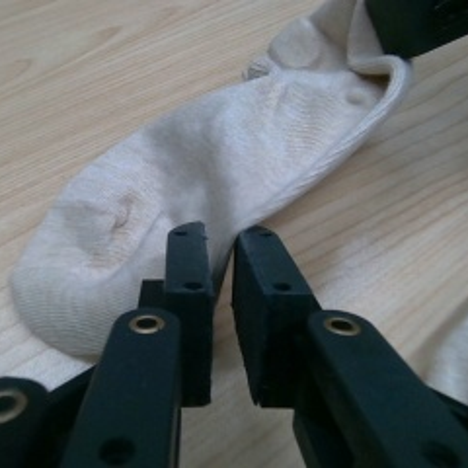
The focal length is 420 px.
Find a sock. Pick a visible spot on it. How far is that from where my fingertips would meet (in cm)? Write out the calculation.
Where the fingertips would meet: pixel (213, 262), depth: about 11.4 cm
Sock: pixel (223, 155), depth: about 11.1 cm
Ahead = object depth - fingertip depth = 11.1 - 11.4 = -0.3 cm
Right of the fingertips: about 0.2 cm
Down from the fingertips: about -2.8 cm
Distance = sqrt(ahead^2 + right^2 + down^2) = sqrt((-0.3)^2 + 0.2^2 + (-2.8)^2) = 2.8 cm
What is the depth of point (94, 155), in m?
0.170
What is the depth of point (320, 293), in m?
0.129
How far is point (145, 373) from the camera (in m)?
0.060
